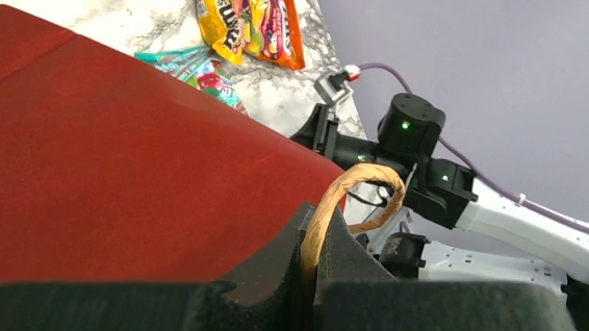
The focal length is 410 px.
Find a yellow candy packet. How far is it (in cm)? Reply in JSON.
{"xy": [219, 20], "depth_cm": 54.0}
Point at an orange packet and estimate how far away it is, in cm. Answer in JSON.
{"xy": [266, 15], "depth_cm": 63.2}
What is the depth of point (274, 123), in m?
0.64
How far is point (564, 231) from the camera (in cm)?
48.6
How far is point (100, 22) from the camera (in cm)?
43.4
